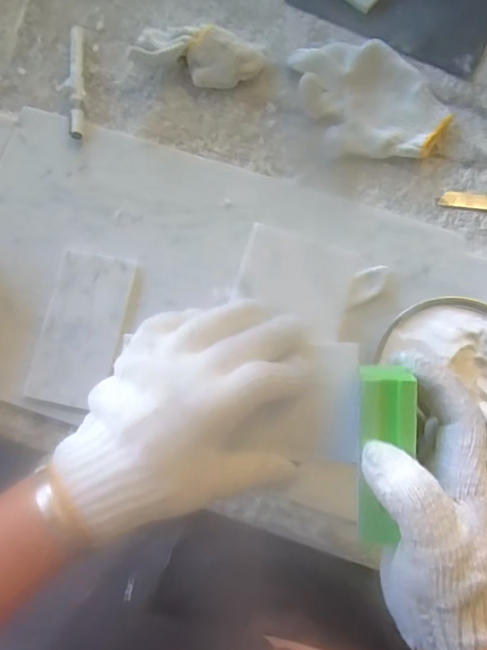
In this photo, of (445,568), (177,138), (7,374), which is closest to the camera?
(445,568)

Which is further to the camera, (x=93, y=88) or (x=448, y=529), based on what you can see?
(x=93, y=88)

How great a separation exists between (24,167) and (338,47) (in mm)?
364

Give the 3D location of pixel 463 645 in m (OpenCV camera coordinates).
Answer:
(0.113, 0.164, 0.258)

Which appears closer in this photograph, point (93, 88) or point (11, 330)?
point (11, 330)

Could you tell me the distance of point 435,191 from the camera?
53.3 cm

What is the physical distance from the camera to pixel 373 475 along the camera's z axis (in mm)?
264

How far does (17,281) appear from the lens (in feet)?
1.669

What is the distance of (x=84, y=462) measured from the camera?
10.63 inches

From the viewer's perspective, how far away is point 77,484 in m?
0.263

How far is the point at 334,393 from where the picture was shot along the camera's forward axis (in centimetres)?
32.1

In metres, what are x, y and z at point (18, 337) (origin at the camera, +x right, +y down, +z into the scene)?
(-0.221, 0.012, 0.496)

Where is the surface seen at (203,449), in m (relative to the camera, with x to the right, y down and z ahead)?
(-0.022, 0.067, 0.272)

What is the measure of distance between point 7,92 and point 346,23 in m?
0.387

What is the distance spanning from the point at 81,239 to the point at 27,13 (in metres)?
0.292

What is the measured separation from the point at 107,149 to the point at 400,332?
0.356m

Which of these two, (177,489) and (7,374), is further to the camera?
(7,374)

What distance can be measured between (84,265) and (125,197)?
0.280 ft

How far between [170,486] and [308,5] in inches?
21.87

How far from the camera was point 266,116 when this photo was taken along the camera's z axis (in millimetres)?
552

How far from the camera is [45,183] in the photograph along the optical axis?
52.8 centimetres

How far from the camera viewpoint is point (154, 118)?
0.552 metres

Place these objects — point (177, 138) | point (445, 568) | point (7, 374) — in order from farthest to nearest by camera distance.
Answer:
point (177, 138) > point (7, 374) > point (445, 568)
